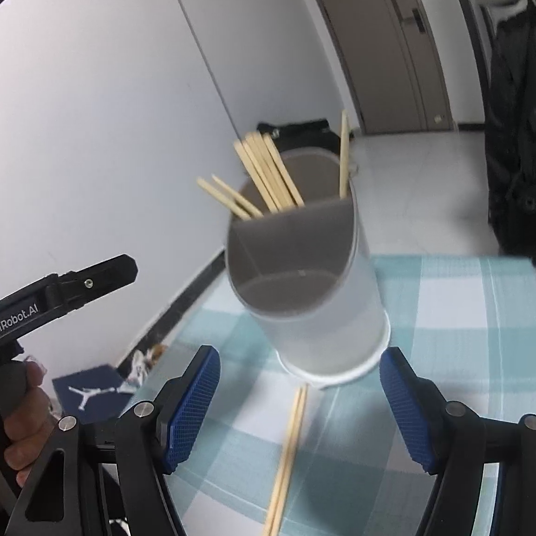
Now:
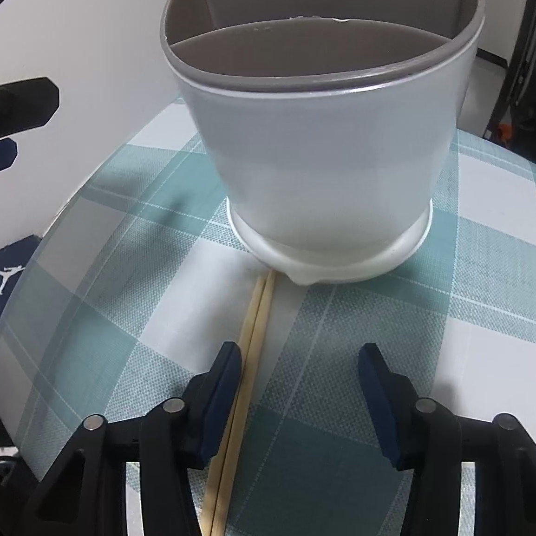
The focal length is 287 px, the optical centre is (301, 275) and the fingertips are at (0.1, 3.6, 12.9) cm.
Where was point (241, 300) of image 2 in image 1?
[289, 400]
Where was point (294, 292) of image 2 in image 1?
[317, 393]
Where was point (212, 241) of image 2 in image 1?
[269, 371]
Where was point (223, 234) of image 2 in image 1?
[275, 367]
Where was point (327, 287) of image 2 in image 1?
[334, 387]
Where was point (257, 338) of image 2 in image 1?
[298, 418]
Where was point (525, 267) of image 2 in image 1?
[464, 347]
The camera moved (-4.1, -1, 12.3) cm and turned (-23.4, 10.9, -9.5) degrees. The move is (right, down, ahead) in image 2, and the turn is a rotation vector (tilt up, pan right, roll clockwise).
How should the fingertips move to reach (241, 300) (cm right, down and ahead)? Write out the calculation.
In image 1: (289, 400)
Lens distortion: too large to triangulate
Depth by eye ≈ 14.2 cm
Right of the camera = (x - centre x) · depth / focal length = (241 - 301) · 14.2 / 287 = -3.0 cm
Down from the camera = (y - centre y) · depth / focal length = (300 - 275) · 14.2 / 287 = 1.2 cm
Offset = (right, down, depth) - fingertips = (-3.0, 1.2, 14.2) - (0.1, 3.6, 12.9) = (-3.1, -2.4, 1.3) cm
Between the fingers? no
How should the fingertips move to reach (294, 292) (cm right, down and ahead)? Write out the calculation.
In image 1: (317, 393)
Lens distortion: small
Without the rotation = (317, 393) rotated by (23.4, -10.9, 9.5) degrees = (253, 267)
Disparity in x = 253 - 294 = -41 px
Pixels from centre = 253 - 301 = -48 px
Depth = (focal length · move right - pixels from centre · move ahead) / disparity = (287 · (-4.1) - (-48) · 12.3) / (-41) = (-1176.7 - (-590.4)) / (-41) = -586.3 / (-41) = 14.3 cm
Right of the camera = (x - centre x) · depth / focal length = (294 - 301) · 14.3 / 287 = -0.3 cm
Down from the camera = (y - centre y) · depth / focal length = (292 - 275) · 14.3 / 287 = 0.8 cm
Offset = (right, down, depth) - fingertips = (-0.3, 0.8, 14.3) - (0.1, 3.6, 12.9) = (-0.4, -2.8, 1.4) cm
Between the fingers? no
